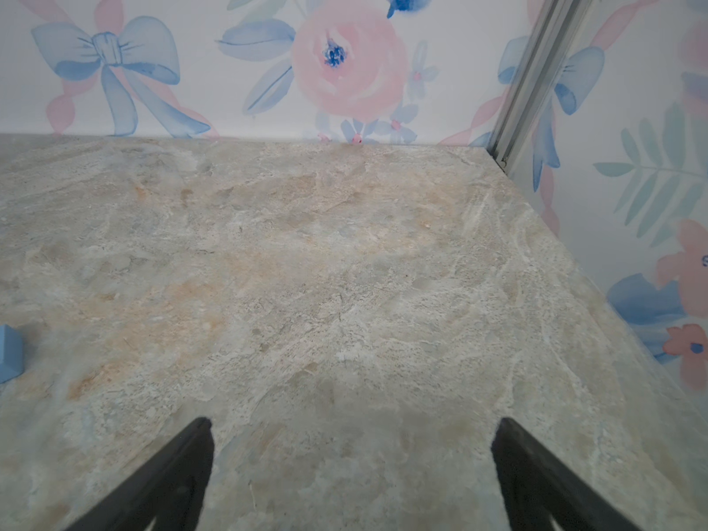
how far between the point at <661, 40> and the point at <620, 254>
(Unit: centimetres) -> approx 17.6 cm
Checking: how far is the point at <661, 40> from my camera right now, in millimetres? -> Roughly 257 mm.
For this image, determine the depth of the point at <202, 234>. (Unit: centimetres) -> Looks like 26.5 cm.
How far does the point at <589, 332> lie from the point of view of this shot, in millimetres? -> 233 mm or so.
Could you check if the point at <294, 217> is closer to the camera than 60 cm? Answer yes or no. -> yes
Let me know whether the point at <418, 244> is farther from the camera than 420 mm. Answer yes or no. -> no
